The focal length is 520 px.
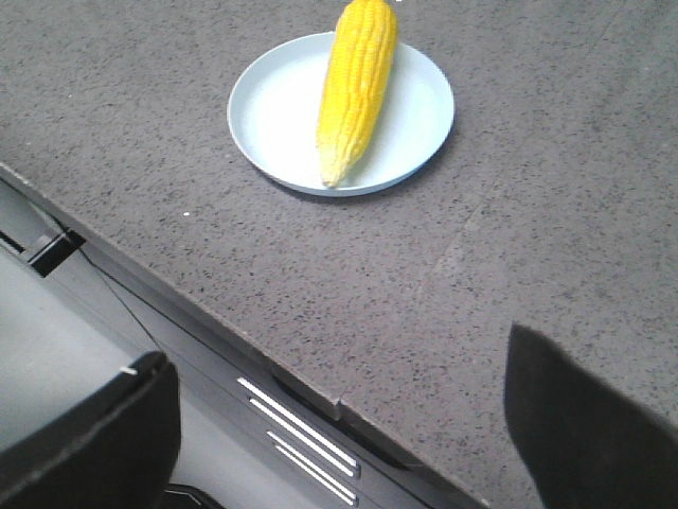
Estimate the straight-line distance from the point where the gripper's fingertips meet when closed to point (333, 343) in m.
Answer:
0.222

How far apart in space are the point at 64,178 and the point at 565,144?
0.402 m

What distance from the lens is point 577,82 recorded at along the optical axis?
46.3cm

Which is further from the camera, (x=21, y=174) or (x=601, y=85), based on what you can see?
(x=601, y=85)

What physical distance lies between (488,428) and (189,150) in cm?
30.7

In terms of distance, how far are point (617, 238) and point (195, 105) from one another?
35.5 centimetres

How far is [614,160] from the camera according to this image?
16.25 inches

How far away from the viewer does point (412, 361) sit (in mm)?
329

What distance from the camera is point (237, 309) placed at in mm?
351

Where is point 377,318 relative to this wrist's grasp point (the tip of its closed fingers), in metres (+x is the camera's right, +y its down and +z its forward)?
(0.025, 0.019, 0.228)

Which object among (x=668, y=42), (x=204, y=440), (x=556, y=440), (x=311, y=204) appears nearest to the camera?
(x=556, y=440)

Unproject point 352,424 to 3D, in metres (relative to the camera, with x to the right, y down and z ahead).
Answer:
(0.010, 0.115, 0.331)

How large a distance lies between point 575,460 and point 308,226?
1.015ft

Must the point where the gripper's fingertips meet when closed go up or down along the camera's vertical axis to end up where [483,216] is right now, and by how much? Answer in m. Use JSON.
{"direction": "up", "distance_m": 0.051}

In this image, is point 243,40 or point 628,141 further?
point 243,40

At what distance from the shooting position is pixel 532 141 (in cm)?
42.6

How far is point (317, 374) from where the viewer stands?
0.325 meters

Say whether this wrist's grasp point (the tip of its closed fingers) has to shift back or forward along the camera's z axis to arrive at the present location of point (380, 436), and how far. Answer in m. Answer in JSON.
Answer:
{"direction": "forward", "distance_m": 0.193}

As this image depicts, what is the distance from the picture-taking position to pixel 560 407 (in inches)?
3.62

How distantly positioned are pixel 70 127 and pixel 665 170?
0.485m

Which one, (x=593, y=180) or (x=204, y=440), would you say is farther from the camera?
(x=204, y=440)

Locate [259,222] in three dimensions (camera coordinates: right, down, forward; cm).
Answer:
(-5.8, -1.5, 39.1)

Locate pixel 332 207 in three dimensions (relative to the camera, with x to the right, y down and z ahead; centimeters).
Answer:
(-0.3, -2.7, 39.6)

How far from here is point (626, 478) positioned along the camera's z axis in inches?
2.87

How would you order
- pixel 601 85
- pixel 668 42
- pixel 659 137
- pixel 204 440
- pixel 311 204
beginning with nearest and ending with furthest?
pixel 311 204
pixel 659 137
pixel 601 85
pixel 668 42
pixel 204 440

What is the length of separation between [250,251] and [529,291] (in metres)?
0.195

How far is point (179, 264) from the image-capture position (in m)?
0.372
